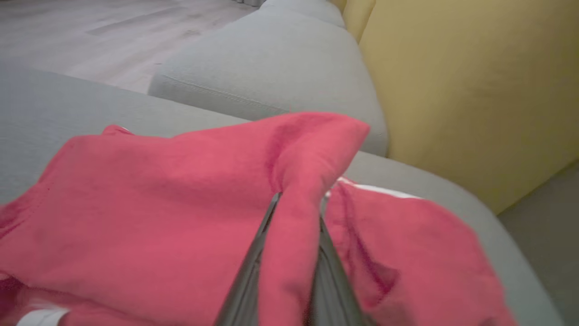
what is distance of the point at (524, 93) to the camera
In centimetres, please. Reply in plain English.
That's 33.5 centimeters.
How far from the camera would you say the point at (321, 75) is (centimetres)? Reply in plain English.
It's roughly 56.5 centimeters from the lens.
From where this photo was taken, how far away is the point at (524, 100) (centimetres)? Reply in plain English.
Close to 34.0 centimeters.
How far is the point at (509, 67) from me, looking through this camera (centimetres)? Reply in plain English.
Estimated at 32.6 centimeters.
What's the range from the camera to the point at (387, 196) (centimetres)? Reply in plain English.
23.1 centimeters or so.
